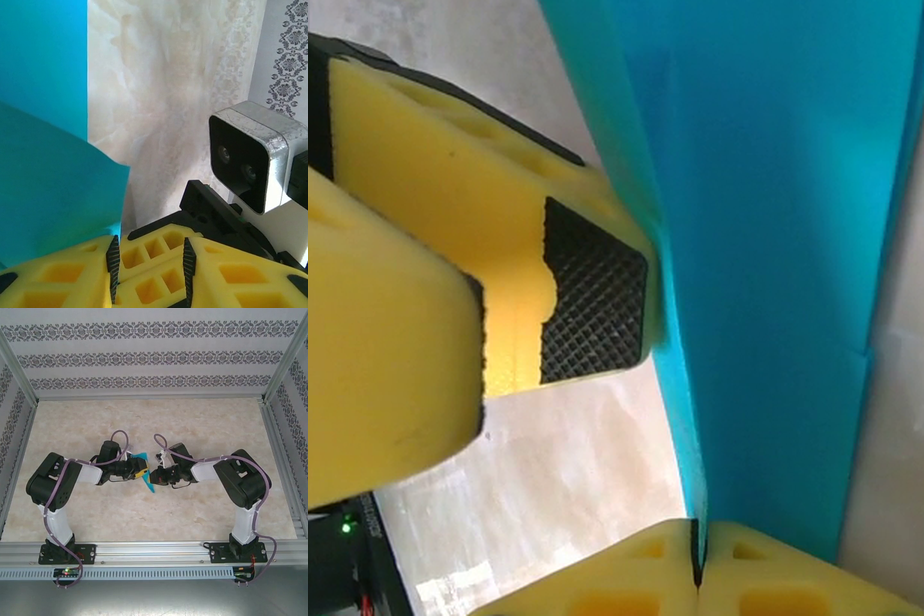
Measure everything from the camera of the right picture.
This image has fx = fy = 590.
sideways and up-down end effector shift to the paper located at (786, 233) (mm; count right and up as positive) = (+11, +50)
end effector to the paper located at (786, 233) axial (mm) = 6
